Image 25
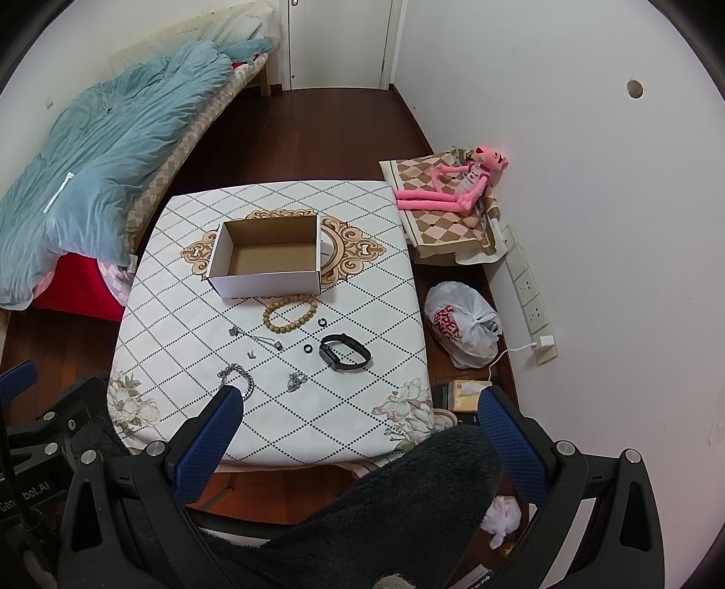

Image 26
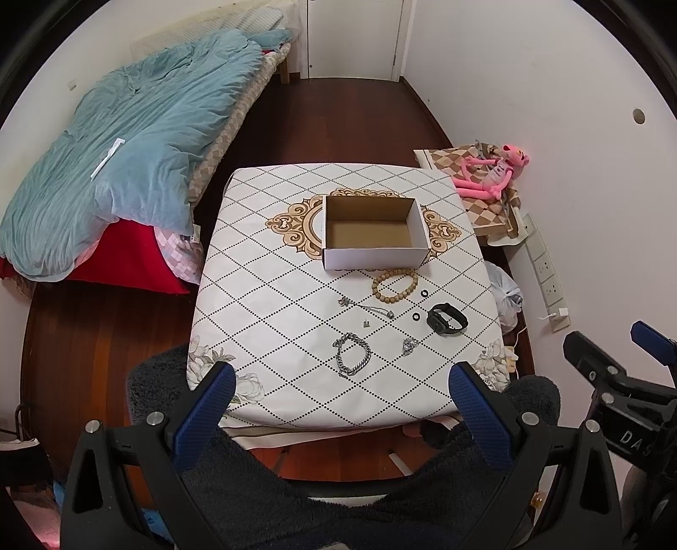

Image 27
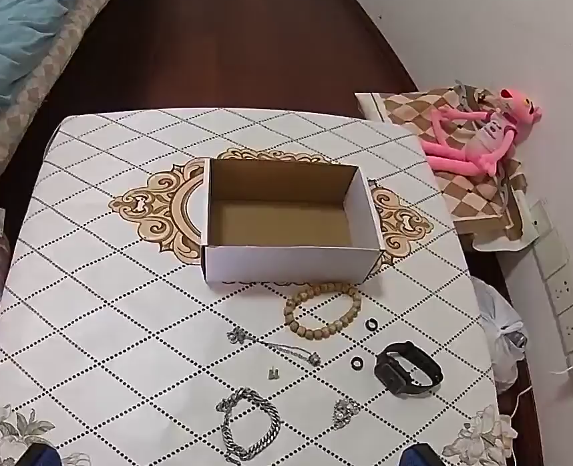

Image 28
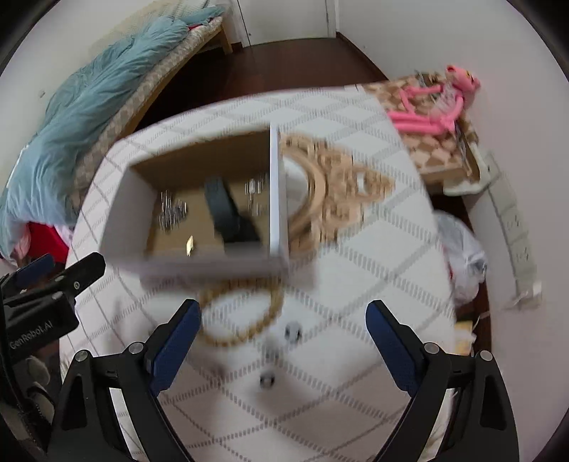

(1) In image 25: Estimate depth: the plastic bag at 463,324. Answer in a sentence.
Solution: Looking through the camera, the plastic bag at 463,324 is about 76.3 cm away.
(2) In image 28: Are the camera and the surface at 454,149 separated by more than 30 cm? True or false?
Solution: true
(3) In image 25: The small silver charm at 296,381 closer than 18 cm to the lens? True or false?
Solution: false
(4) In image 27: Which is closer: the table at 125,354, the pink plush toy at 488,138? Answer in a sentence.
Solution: Measured from the camera, the closer of the table at 125,354 and the pink plush toy at 488,138 is the table.
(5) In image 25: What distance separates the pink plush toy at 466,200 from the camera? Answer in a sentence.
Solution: The camera sees the pink plush toy at 466,200 at a depth of 80.1 cm.
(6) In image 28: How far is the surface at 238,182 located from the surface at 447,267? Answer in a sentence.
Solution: Going straight from the surface at 238,182 to the surface at 447,267 covers 24.7 cm.
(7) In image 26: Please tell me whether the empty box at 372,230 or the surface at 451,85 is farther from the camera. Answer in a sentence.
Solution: In terms of distance to the camera, between the empty box at 372,230 and the surface at 451,85 the larger belongs to the surface at 451,85.
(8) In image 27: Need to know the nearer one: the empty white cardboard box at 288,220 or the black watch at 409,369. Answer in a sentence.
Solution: Comparing how far the empty white cardboard box at 288,220 and the black watch at 409,369 are from the camera, the nearer is the black watch.
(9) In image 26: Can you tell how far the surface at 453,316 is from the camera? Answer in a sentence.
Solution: Relative to the camera, the surface at 453,316 sits at a depth of 43.8 cm.
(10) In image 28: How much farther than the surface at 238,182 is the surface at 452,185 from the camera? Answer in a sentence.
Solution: How much farther the surface at 452,185 is than the surface at 238,182 from the camera: 22.6 cm.
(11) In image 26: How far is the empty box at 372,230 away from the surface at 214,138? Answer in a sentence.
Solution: As the crow flies, the empty box at 372,230 to the surface at 214,138 is 58.1 cm.
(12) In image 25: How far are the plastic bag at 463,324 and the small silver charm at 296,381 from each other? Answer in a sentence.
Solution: The estimated distance from the small silver charm at 296,381 to the plastic bag at 463,324 is 53.7 cm.
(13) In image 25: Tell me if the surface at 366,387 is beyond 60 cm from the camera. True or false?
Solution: false
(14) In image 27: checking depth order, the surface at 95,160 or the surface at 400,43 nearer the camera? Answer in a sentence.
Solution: Of the two, the surface at 95,160 and the surface at 400,43, the one nearest the camera is the surface at 95,160.
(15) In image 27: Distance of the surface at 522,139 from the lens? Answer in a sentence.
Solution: The camera is separated from the surface at 522,139 by 91.4 cm.
